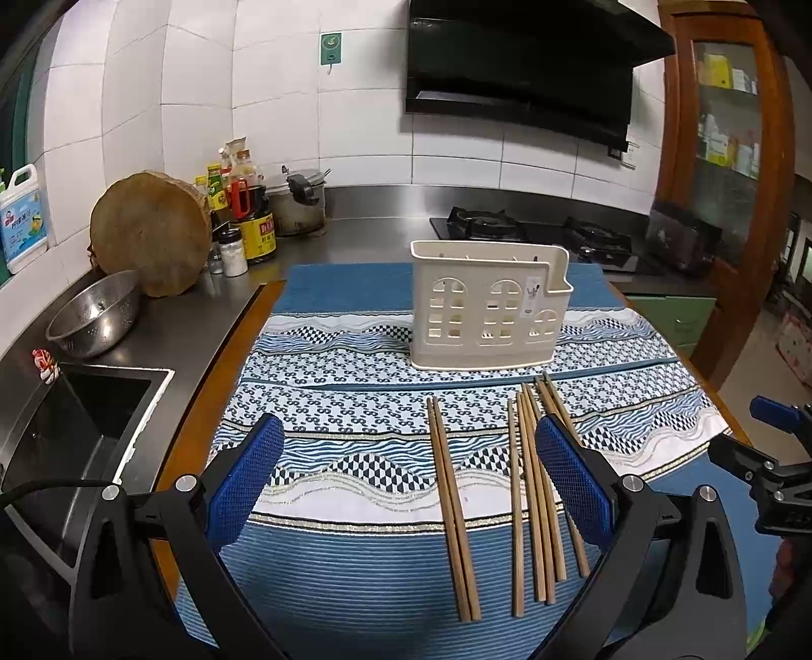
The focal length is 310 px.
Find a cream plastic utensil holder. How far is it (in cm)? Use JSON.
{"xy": [488, 303], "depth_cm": 33.1}
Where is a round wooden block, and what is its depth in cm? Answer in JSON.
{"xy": [150, 225], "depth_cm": 47.3}
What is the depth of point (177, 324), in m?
0.485
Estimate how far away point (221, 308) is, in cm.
53.6
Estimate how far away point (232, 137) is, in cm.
83.5
